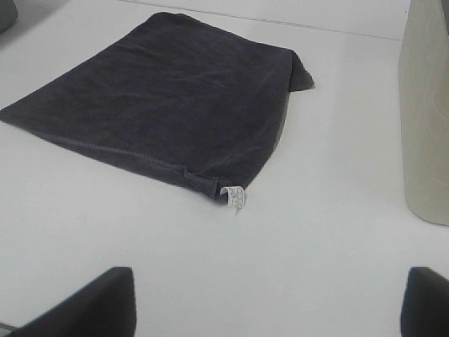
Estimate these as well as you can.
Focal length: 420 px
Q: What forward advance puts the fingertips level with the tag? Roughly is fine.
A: Around 0.30 m to go.
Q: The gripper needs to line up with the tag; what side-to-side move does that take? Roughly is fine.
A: Looks like 0.03 m left.
